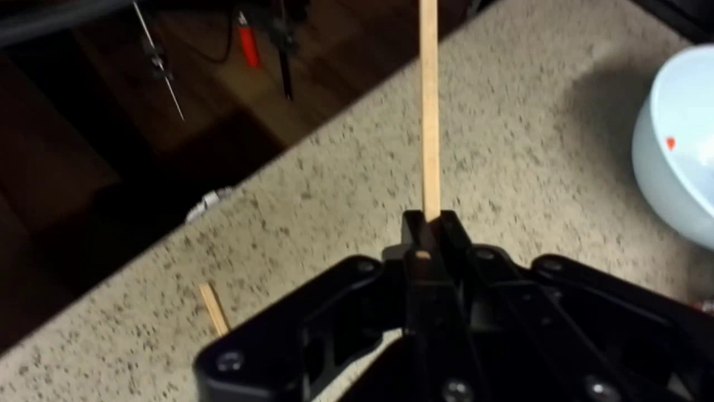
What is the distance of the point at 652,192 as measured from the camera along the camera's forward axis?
0.314 metres

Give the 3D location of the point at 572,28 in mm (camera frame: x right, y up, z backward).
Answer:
(230, 188, -443)

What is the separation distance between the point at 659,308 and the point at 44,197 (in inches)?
55.52

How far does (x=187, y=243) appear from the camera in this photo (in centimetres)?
30.5

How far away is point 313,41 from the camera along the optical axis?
1.525m

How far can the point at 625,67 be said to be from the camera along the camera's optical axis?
427mm

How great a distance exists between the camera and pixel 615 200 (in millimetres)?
361

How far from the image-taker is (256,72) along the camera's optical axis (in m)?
1.437

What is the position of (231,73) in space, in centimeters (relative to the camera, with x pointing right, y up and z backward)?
(-44.3, 44.4, -142.0)

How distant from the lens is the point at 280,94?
55.58 inches

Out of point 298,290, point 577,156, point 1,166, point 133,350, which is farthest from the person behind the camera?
point 1,166

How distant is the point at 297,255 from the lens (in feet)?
1.019

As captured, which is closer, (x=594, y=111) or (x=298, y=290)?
(x=298, y=290)

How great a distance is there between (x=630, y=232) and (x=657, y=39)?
0.803 feet

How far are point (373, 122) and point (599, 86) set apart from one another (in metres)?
0.239

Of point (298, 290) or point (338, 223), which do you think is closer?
point (298, 290)

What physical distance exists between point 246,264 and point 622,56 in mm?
434
